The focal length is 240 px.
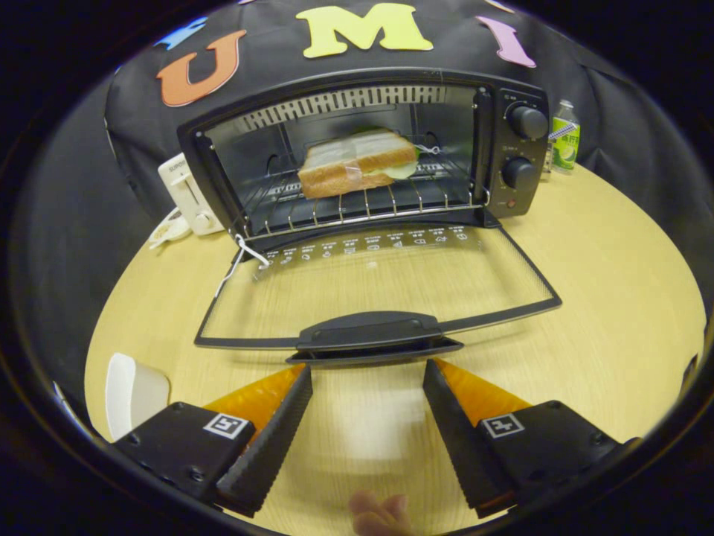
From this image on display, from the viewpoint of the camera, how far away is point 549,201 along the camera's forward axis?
266 millimetres

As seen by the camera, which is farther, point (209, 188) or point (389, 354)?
point (209, 188)

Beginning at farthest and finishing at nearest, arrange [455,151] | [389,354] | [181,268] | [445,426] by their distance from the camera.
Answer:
1. [181,268]
2. [455,151]
3. [389,354]
4. [445,426]

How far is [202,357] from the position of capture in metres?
0.193

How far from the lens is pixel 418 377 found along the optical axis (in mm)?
152

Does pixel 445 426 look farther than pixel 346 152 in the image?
No

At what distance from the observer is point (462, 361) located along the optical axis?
153mm

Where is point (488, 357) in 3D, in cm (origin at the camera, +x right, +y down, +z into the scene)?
(9.7, 7.6, 15.0)

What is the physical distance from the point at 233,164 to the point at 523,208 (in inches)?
12.38

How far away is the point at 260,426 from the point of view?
7.4 centimetres

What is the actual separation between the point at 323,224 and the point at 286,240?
0.160 feet

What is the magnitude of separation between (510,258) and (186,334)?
360mm

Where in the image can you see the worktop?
(616, 298)

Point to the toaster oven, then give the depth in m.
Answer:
[364, 149], 0.201 m

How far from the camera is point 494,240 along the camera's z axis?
0.228m

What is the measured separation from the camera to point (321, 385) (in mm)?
161

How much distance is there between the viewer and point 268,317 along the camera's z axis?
213 millimetres

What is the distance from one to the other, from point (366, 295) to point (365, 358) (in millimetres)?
77

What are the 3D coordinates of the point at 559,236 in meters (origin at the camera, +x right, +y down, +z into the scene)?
(0.242, -0.048, 0.216)
